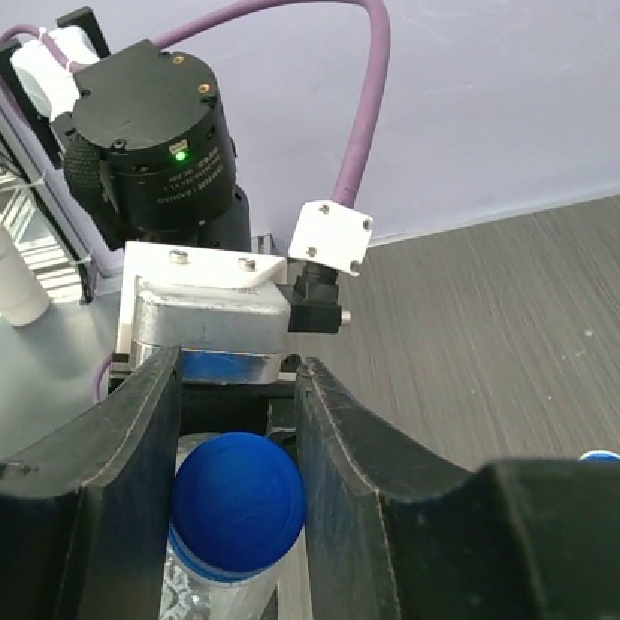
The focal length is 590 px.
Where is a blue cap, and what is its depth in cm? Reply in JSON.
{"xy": [238, 516], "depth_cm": 12.0}
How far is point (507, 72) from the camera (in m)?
0.724
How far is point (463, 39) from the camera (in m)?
0.699
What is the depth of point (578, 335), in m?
0.624
